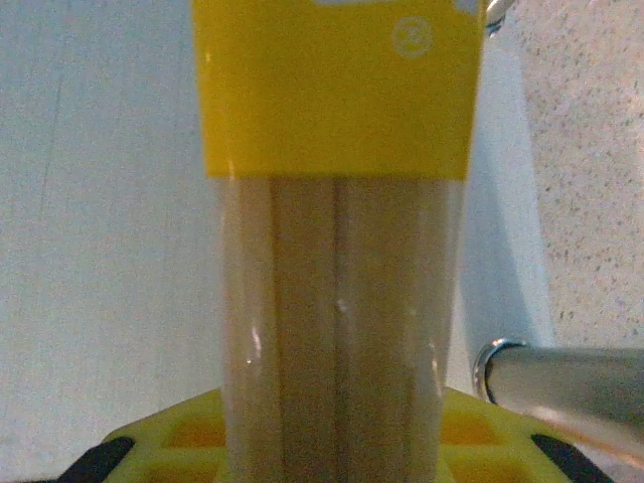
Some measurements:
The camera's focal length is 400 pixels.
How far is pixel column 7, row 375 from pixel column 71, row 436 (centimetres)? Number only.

2.5

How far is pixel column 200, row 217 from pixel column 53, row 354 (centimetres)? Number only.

5.9

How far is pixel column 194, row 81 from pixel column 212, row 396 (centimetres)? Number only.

11.0

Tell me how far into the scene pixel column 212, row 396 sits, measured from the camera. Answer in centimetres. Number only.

7.6

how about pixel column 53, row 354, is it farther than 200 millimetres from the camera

no

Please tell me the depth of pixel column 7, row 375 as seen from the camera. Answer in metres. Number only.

0.111

